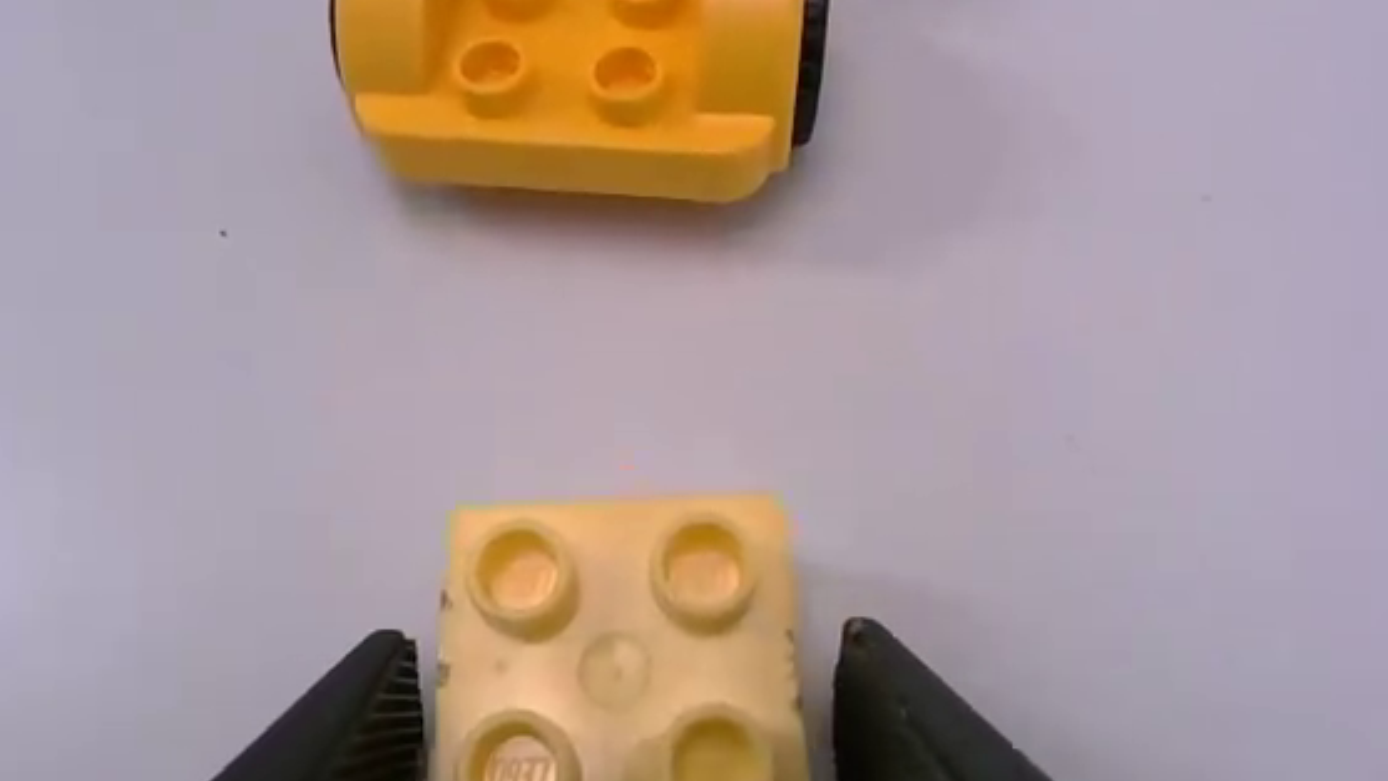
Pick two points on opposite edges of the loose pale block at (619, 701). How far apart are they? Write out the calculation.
Actual size: about 3.1 cm
Opposite edges: (436, 701), (799, 701)
Size in the image = 799 - 436 = 363 px
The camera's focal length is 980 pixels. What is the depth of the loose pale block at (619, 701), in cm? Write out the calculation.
Depth = focal length * actual size / size in the image = 980 * 3.1 / 363 = 8.4 cm
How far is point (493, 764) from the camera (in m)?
0.08
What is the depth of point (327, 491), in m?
0.12
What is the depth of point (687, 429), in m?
0.12
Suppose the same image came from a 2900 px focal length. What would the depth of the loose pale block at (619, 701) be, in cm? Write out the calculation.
Depth = focal length * actual size / size in the image = 2900 * 3.1 / 363 = 24.8 cm
